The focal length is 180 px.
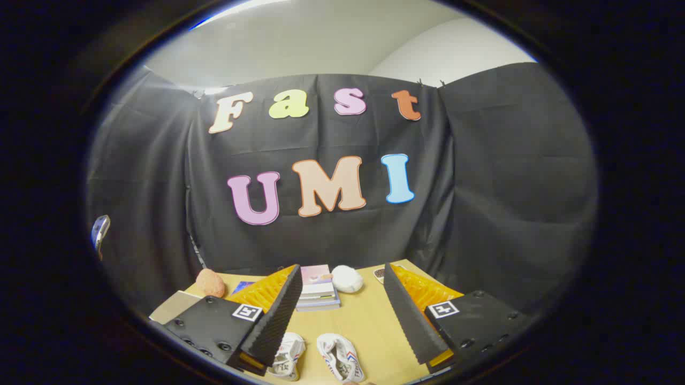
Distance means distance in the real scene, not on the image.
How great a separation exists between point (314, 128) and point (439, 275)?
144.5cm

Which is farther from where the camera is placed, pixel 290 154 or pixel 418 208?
pixel 418 208

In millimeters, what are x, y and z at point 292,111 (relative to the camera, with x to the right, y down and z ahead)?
(-327, -609, 903)

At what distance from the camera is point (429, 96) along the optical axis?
107.8 centimetres

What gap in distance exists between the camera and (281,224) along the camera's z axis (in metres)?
0.924

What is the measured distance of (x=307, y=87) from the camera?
92.1cm

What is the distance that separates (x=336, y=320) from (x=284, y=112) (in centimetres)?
120.6

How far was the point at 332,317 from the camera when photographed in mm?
473

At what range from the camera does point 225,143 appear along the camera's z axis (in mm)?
824

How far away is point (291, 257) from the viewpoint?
3.084ft

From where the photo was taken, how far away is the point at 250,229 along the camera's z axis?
0.893 metres

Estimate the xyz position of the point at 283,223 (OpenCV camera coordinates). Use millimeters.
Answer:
(-352, 153, 926)

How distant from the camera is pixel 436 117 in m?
1.073

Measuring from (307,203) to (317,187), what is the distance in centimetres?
11.1

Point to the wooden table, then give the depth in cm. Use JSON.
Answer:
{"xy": [369, 321], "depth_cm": 44.4}

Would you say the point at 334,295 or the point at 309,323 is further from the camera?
the point at 334,295

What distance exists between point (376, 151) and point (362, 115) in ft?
0.957

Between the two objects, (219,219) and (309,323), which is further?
(219,219)
